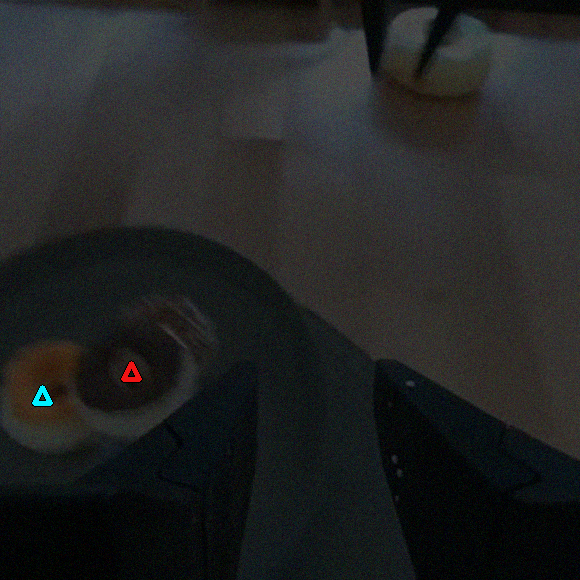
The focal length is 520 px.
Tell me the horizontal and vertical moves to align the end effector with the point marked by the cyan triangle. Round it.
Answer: 4 in to the left, then 2 in down
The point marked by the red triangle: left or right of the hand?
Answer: left
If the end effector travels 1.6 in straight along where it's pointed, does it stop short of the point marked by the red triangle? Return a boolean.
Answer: true
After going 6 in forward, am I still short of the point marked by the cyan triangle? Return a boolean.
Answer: false
